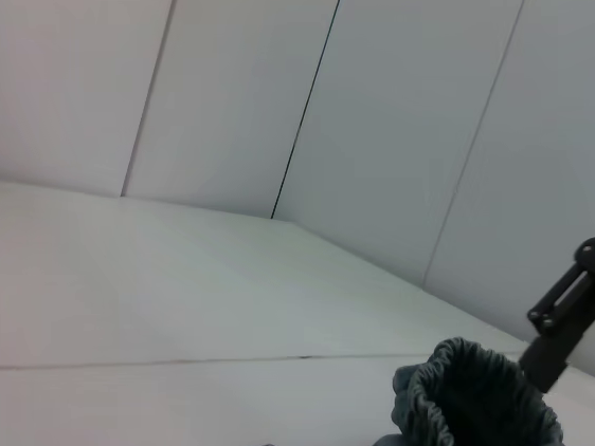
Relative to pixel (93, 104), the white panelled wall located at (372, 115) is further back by 21.4 centimetres.
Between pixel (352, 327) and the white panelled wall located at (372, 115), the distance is 56.9 centimetres.
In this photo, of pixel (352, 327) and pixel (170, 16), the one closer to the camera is pixel (352, 327).
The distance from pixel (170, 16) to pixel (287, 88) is 28.5 centimetres.
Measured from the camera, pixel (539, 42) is 102.3 centimetres away.
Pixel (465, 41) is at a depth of 110.6 centimetres.
